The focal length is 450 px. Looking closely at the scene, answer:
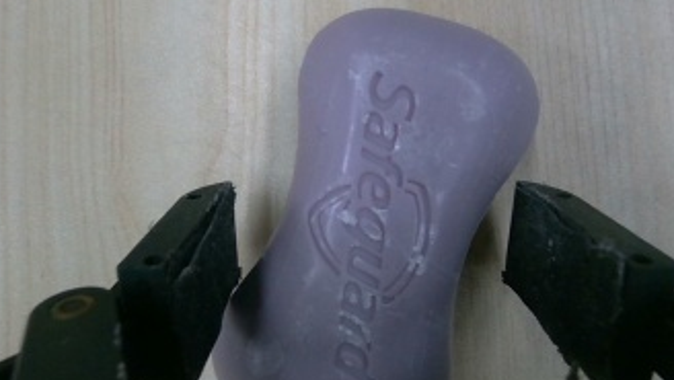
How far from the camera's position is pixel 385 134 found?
0.08 metres

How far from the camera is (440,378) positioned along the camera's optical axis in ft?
0.29

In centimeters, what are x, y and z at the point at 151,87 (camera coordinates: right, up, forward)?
(-5.1, 2.8, 12.0)

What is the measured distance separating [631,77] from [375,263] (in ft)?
0.28

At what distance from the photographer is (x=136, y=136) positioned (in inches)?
4.72

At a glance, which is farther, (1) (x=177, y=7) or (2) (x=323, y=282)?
(1) (x=177, y=7)

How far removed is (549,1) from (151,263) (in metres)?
0.11

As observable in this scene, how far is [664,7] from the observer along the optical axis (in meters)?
0.11

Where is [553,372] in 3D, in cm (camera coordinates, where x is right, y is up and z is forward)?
(5.3, -4.5, 10.9)

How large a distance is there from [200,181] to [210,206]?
39mm

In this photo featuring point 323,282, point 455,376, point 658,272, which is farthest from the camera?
point 455,376

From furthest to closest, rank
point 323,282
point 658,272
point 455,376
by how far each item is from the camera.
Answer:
point 455,376 > point 323,282 > point 658,272

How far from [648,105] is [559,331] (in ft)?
0.22

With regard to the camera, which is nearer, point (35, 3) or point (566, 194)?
point (566, 194)

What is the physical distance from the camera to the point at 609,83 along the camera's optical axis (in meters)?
0.11

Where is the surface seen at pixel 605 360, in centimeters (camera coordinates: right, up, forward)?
(4.1, -2.6, 6.8)

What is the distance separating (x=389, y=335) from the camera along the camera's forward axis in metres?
0.08

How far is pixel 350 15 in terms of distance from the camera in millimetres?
91

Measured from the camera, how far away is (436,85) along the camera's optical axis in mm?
81

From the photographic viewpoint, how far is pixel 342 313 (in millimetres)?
82

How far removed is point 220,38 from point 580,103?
0.10 meters

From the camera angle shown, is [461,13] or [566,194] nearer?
[566,194]
